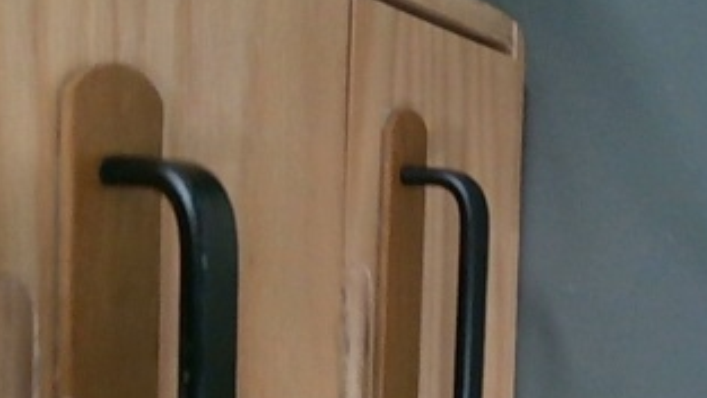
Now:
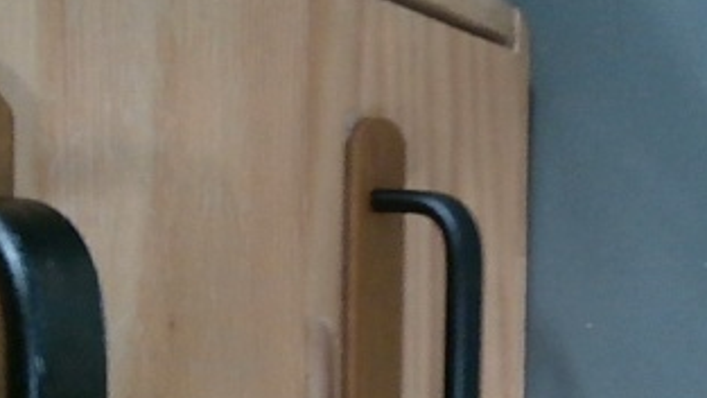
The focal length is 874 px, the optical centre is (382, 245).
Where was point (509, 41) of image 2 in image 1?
[508, 49]
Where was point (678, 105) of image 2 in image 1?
[648, 106]
